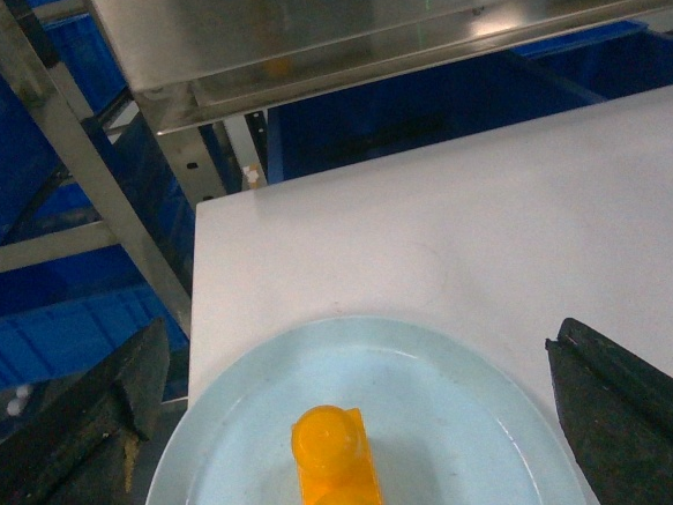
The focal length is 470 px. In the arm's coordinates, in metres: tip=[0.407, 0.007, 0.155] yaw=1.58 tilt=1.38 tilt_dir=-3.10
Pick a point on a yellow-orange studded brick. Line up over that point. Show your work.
Yellow-orange studded brick: at (334, 458)
Going straight down, the gripper lands: below the picture
Gap right in the picture ≈ -0.020 m
Gap up in the picture ≈ 0.011 m
Picture right, in the arm's axes = (cos(yaw), sin(yaw)) = (cos(1.58), sin(1.58)) = (-0.009, 1.000)
Picture up, in the arm's axes = (-sin(yaw), cos(yaw)) = (-1.000, -0.009)
Move = gap right * picture right + gap up * picture up = -0.020 * (-0.009, 1.000) + 0.011 * (-1.000, -0.009) = (-0.011, -0.020) m
Goal = tip + move = (0.407, 0.007) + (-0.011, -0.020) = (0.396, -0.013) m
Length of the move = sqrt((-0.011)^2 + (-0.020)^2) = 0.023 m
Lined up already (within 0.02 m)? 0.023 >= 0.02, so no
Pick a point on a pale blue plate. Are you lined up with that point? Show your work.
Pale blue plate: at (456, 413)
Going straight down, the gripper lands: below the picture
Gap right in the picture ≈ 0.032 m
Gap up in the picture ≈ 0.051 m
Picture right, in the arm's axes = (cos(yaw), sin(yaw)) = (cos(1.58), sin(1.58)) = (-0.009, 1.000)
Picture up, in the arm's axes = (-sin(yaw), cos(yaw)) = (-1.000, -0.009)
Move = gap right * picture right + gap up * picture up = 0.032 * (-0.009, 1.000) + 0.051 * (-1.000, -0.009) = (-0.051, 0.032) m
Goal = tip + move = (0.407, 0.007) + (-0.051, 0.032) = (0.356, 0.039) m
Length of the move = sqrt((-0.051)^2 + 0.032^2) = 0.060 m
Lined up (within 0.02 m)? 0.060 >= 0.02, so no
